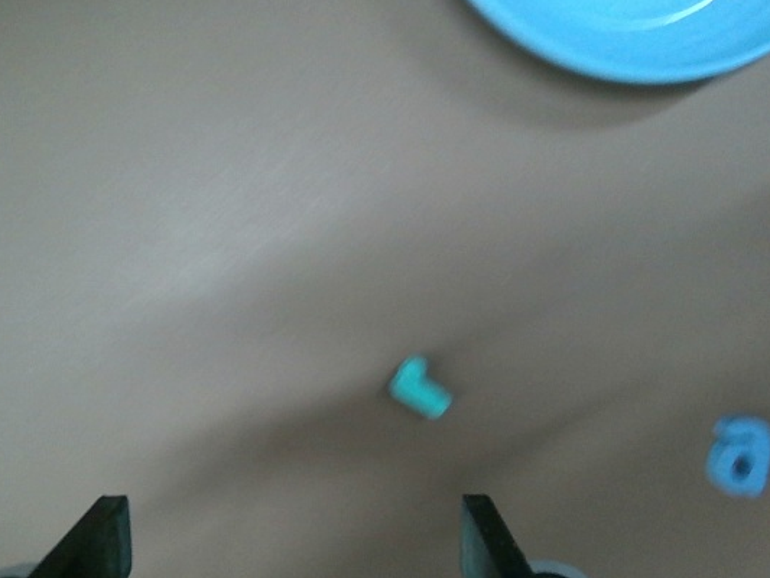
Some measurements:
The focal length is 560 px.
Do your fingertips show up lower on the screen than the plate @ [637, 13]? yes
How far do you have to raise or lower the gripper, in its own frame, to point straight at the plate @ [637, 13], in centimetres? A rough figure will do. 17 up
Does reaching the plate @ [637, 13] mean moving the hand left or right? right
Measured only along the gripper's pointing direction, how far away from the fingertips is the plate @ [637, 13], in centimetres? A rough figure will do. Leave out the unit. 9
